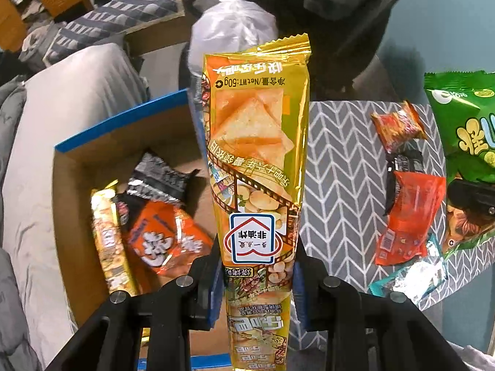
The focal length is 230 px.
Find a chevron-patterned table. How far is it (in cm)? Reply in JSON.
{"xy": [342, 169], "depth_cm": 32.8}
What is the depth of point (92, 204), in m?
0.24
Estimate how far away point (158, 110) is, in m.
0.25
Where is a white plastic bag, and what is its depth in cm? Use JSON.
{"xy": [232, 29], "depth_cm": 48.7}
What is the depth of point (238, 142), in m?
0.08
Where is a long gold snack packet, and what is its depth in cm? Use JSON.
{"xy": [258, 169], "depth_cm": 8.2}
